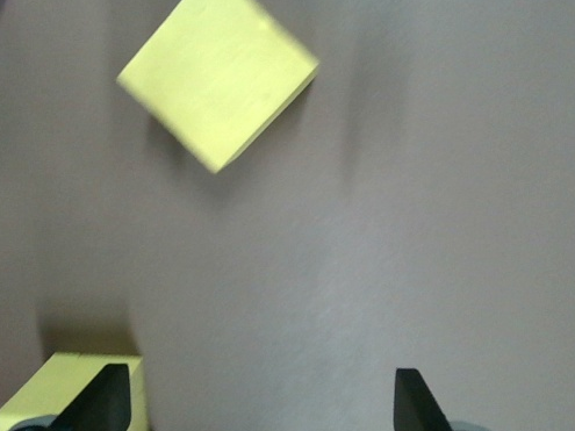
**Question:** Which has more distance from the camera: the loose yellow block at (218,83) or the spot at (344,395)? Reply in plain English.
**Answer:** Comparing the spot at (344,395) with the loose yellow block at (218,83), the object at greater depth is the spot at (344,395).

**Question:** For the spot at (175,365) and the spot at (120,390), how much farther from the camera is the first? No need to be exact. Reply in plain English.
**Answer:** Compared with the spot at (120,390), the spot at (175,365) is farther from the lens by 15 cm.

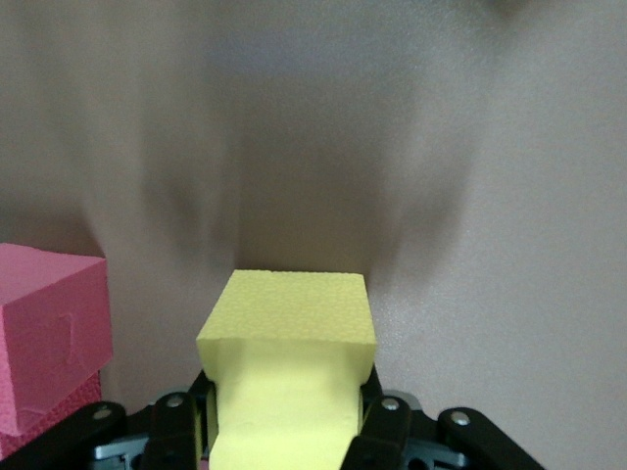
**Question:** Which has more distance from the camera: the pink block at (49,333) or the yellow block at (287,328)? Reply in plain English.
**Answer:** Comparing the yellow block at (287,328) with the pink block at (49,333), the object at greater depth is the pink block.

